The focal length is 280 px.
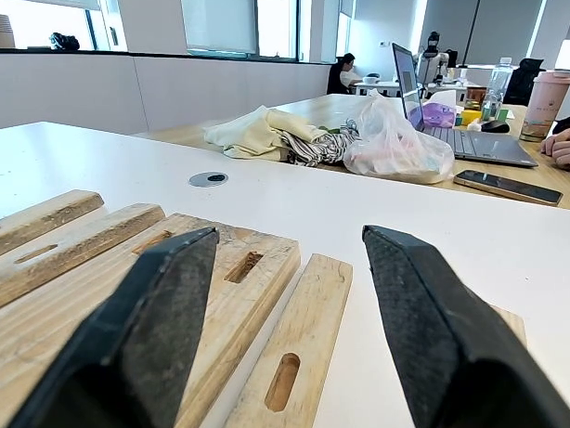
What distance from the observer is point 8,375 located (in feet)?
0.45

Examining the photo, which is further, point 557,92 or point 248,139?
point 557,92

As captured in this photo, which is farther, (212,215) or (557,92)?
(557,92)

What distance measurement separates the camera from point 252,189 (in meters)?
0.43

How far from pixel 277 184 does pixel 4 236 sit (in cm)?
32.0

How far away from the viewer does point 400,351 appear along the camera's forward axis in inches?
2.82

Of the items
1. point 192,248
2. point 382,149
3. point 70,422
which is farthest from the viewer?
point 382,149

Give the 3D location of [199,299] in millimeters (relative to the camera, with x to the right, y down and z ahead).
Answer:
(-26, 26, 83)

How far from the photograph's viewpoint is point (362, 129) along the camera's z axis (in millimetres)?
553

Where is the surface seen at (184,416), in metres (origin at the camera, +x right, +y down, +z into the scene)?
(-0.044, 0.089, 0.120)

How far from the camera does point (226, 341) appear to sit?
14.9 cm

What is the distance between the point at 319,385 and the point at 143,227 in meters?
0.23

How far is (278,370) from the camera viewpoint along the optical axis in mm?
143

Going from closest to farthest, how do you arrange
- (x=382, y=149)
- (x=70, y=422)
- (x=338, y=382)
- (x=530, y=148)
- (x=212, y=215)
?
(x=70, y=422)
(x=338, y=382)
(x=212, y=215)
(x=382, y=149)
(x=530, y=148)

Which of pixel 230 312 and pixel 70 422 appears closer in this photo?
pixel 70 422

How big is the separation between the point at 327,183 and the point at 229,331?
0.33 meters

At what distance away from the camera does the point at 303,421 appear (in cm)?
12.0

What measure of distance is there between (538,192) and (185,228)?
1.766ft

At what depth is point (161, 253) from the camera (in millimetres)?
71

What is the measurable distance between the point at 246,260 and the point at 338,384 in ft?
0.36

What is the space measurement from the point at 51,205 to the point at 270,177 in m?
0.29

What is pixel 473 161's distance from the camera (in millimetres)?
634

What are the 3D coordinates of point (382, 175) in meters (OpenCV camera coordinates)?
(0.167, -0.065, 0.486)
